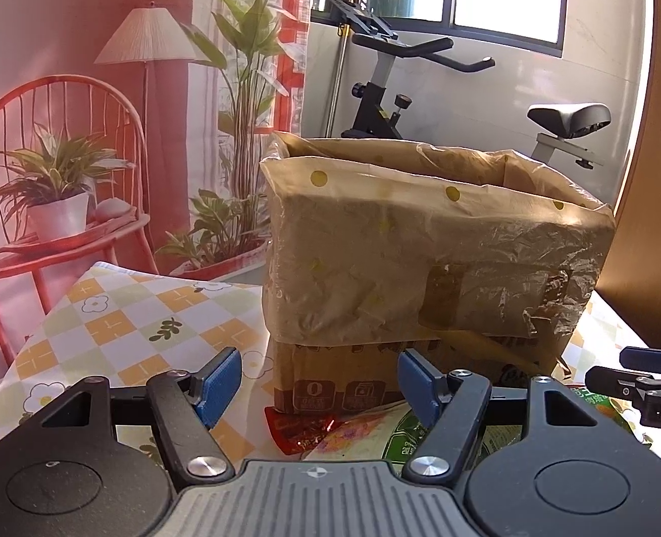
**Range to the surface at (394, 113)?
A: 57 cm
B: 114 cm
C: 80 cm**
B

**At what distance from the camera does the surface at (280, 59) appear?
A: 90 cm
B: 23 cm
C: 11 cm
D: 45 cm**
A

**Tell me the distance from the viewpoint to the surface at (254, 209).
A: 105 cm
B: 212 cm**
A

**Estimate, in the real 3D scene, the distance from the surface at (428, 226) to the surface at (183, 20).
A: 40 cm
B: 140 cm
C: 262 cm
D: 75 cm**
D

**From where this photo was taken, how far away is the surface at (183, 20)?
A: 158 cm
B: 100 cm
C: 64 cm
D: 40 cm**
C

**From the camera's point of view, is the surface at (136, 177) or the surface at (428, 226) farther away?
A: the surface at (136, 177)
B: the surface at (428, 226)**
A

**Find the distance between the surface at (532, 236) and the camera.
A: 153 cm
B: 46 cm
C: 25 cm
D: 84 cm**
C

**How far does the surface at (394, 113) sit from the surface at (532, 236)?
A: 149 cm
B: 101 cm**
B

